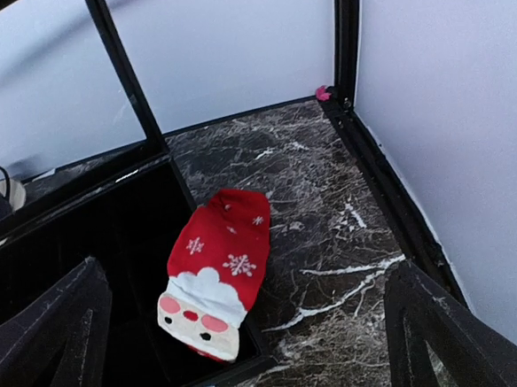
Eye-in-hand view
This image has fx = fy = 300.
On the horizontal axis of the image, the red fabric at <231, 227> is positioned relative to the gripper on the left.
From the black box at <121, 213>, the jaws are off to the right as seen in the photo.
